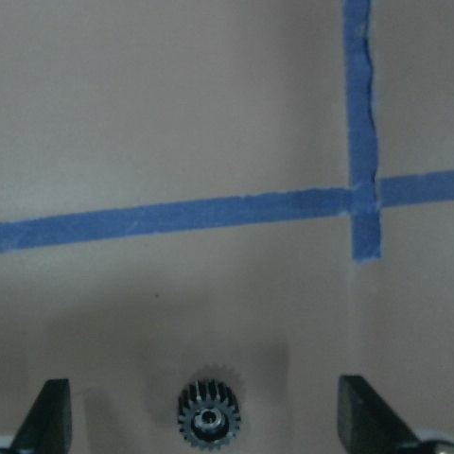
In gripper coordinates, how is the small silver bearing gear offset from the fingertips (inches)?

0.0 inches right, 0.0 inches down and 0.5 inches back

